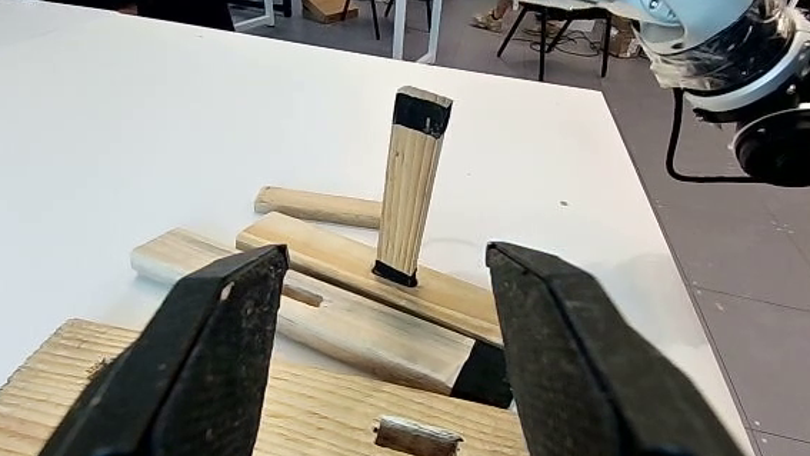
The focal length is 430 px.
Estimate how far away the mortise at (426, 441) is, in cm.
19.2
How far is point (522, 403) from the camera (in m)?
0.082
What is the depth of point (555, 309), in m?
0.068
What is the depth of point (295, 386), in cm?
21.1
